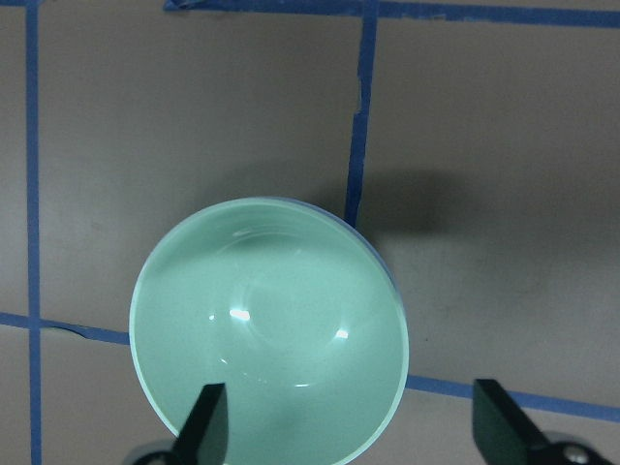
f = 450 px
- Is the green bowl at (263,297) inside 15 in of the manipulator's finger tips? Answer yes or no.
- Yes
